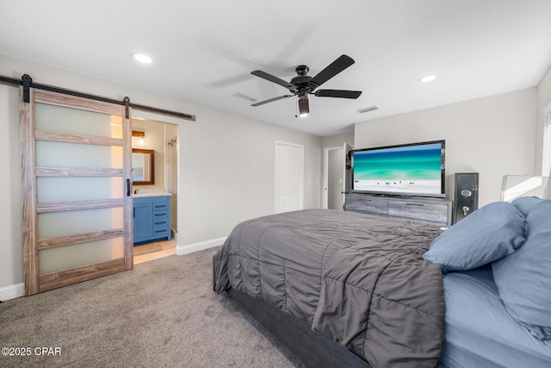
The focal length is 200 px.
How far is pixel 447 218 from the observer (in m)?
3.26

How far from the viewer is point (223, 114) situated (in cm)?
393

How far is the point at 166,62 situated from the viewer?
2.26 m

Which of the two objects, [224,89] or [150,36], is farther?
[224,89]

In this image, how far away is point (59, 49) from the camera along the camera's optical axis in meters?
2.04

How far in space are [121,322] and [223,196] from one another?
2422 mm

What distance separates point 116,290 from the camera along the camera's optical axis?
91.1 inches

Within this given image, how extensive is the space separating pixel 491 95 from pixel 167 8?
4345 mm

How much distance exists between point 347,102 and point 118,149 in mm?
3462

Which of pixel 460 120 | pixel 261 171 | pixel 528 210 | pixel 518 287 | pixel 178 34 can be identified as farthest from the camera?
pixel 261 171

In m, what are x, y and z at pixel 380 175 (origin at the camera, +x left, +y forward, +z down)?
(-2.10, 4.10, -0.17)

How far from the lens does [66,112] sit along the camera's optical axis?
2.45 m

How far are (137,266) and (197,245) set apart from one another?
902 mm

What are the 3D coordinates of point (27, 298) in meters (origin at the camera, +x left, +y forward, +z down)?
(2.60, 2.14, 1.20)

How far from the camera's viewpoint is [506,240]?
3.03 feet

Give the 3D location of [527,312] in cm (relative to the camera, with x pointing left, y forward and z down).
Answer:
(-89, 72, 45)

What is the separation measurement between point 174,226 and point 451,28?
5.15 m

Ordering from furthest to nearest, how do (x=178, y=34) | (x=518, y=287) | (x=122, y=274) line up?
(x=122, y=274) → (x=178, y=34) → (x=518, y=287)

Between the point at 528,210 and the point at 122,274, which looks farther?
the point at 122,274

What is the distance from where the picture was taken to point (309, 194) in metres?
5.94

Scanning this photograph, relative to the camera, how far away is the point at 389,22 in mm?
1653

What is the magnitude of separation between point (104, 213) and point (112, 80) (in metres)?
1.76

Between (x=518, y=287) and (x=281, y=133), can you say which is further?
(x=281, y=133)
